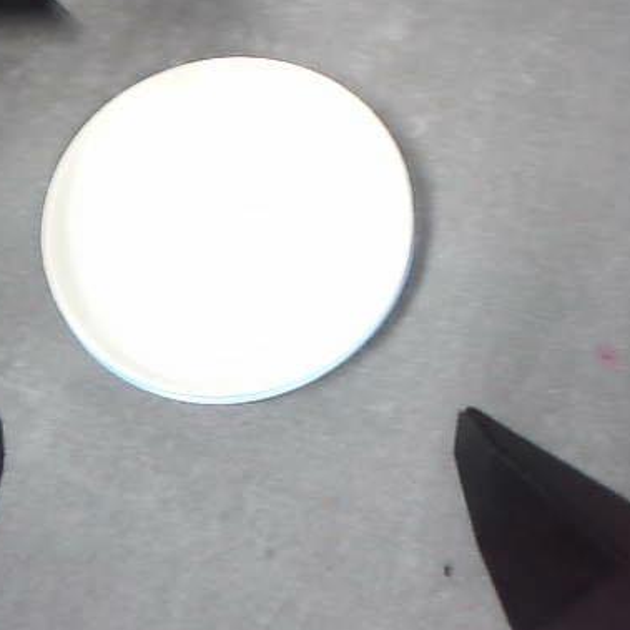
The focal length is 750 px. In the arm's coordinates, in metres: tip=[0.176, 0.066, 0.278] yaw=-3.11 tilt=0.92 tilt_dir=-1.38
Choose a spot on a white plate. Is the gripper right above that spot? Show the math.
White plate: pixel (228, 206)
Where the gripper would land: (340, 609)
Offset right in the picture ~ -0.050 m
Offset up in the picture ~ 0.218 m
Picture right, in the arm's axes = (cos(yaw), sin(yaw)) = (cos(-3.11), sin(-3.11)) = (-1.000, -0.032)
Picture up, in the arm's axes = (-sin(yaw), cos(yaw)) = (0.032, -1.000)
Move = offset right * picture right + offset up * picture up = -0.050 * (-1.000, -0.032) + 0.218 * (0.032, -1.000) = (0.057, -0.216) m
Target = tip + move = (0.176, 0.066) + (0.057, -0.216) = (0.233, -0.150) m
Distance to move = sqrt(0.057**2 + (-0.216)**2) = 0.223 m
Lined up (within 0.02 m)? 0.223 >= 0.02, so no
